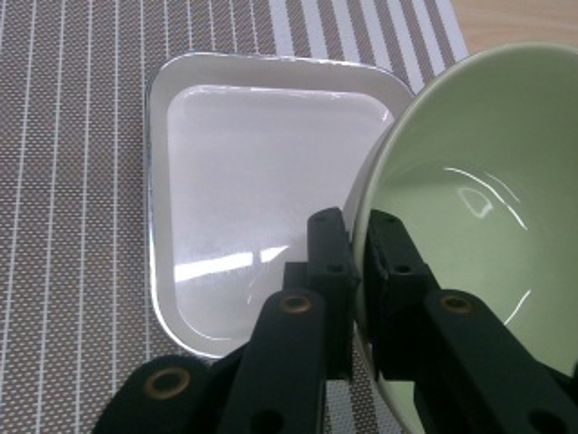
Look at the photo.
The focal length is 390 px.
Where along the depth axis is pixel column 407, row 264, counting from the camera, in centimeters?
7.9
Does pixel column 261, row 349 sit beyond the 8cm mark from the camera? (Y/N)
N.
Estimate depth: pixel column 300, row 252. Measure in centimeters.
19.8
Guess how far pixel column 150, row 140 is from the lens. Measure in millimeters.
181
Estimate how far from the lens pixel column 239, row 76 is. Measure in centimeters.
21.7
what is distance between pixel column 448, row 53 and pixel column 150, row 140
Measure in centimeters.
22.3
